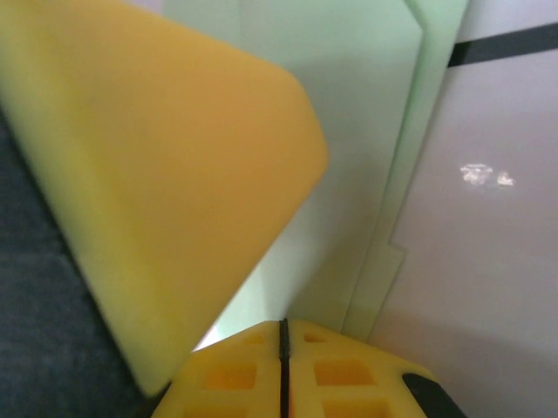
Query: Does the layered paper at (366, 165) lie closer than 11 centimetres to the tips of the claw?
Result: Yes.
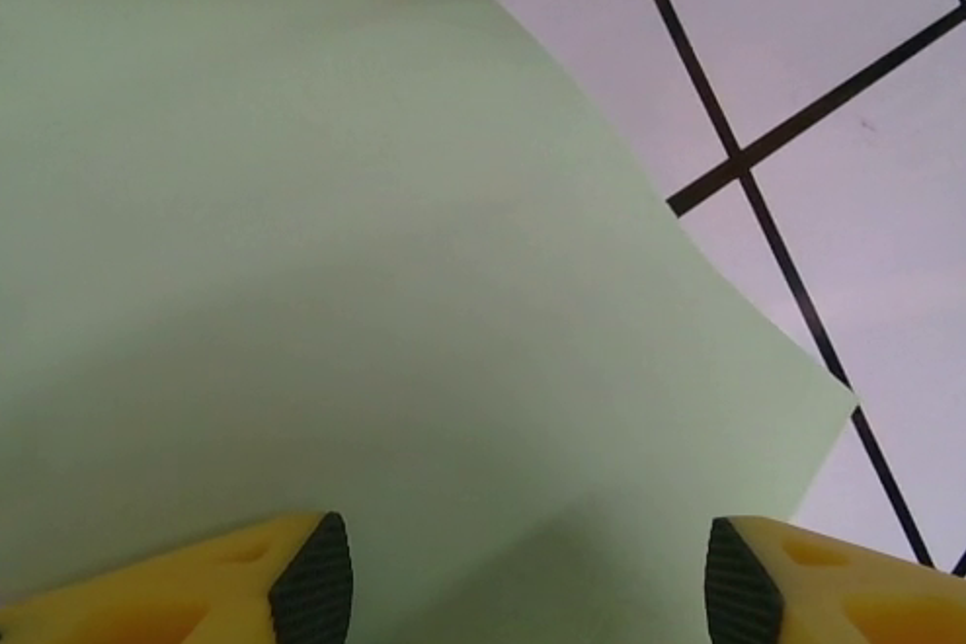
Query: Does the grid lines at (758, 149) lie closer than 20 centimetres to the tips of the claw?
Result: Yes.
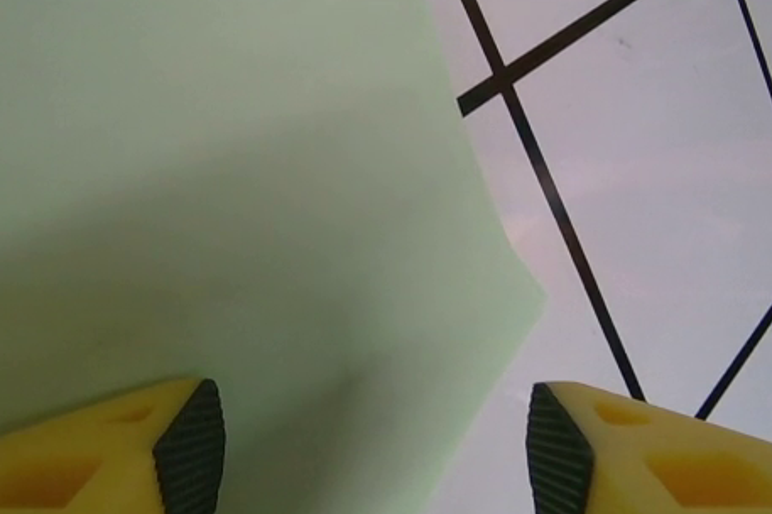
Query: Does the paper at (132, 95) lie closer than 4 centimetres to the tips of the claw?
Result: No.
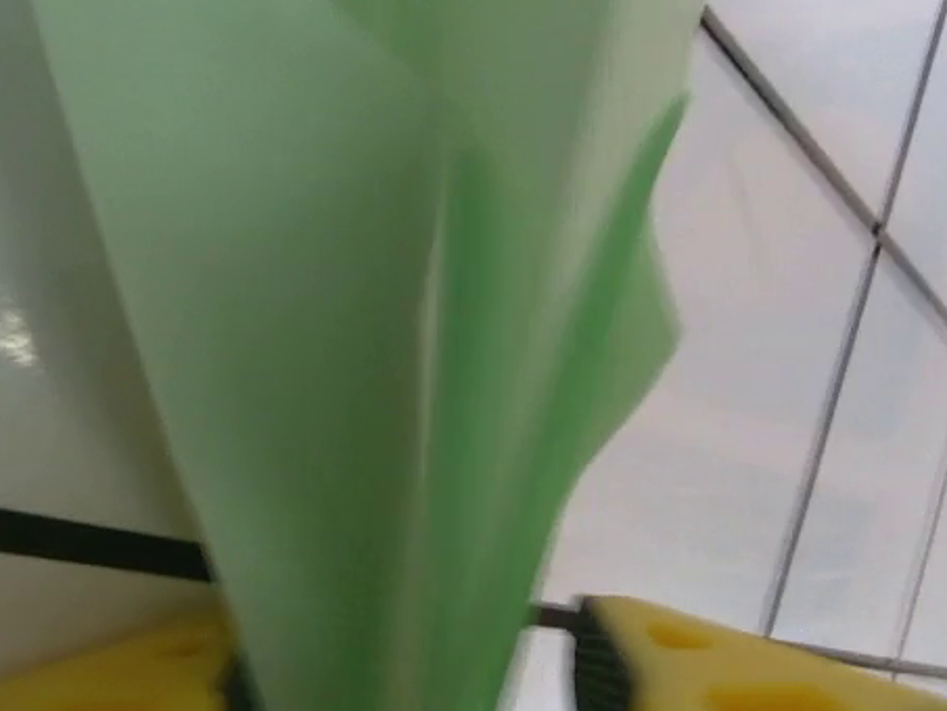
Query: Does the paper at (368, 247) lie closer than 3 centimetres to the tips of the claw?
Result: No.
